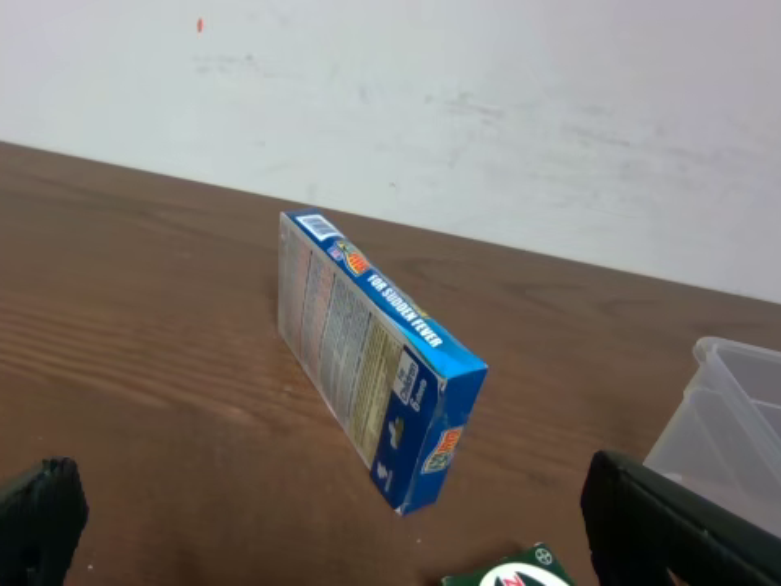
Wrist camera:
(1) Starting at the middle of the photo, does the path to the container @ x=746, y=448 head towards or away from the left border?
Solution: away from
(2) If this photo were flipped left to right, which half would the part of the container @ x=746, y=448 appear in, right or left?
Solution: left
